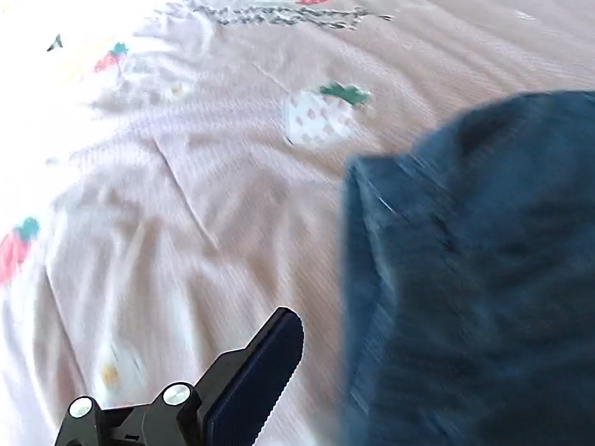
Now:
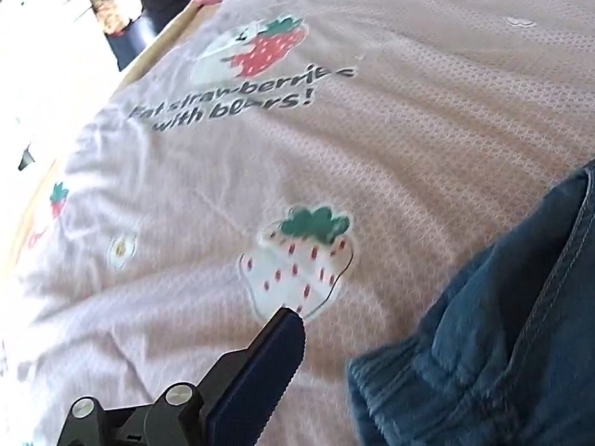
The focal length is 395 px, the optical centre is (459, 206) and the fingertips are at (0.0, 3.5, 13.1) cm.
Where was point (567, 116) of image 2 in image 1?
[536, 74]
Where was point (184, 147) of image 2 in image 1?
[245, 37]
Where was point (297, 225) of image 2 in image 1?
[332, 91]
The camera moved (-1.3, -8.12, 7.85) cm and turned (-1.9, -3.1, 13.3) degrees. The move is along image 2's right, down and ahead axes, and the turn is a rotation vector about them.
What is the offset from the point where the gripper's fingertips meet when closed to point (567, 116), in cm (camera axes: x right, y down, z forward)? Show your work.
Match in image 1: (536, 74)
Lens distortion: too large to triangulate
Estimated depth ≈ 23.3 cm
Right of the camera ≈ 6.6 cm
Down from the camera ≈ -5.6 cm
Offset = (right, down, depth) − fingertips = (6.6, -5.6, 23.3) − (0.0, 3.5, 13.1) = (6.6, -9.1, 10.2) cm
Is that point where the fingertips would close? no
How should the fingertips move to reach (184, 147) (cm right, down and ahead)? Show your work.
Match in image 1: (245, 37)
Lens distortion: too large to triangulate
Estimated depth ≈ 25.5 cm
Right of the camera ≈ -21.9 cm
Down from the camera ≈ -4.7 cm
Offset = (right, down, depth) − fingertips = (-21.9, -4.7, 25.5) − (0.0, 3.5, 13.1) = (-21.9, -8.2, 12.4) cm
Is that point where the fingertips would close? no
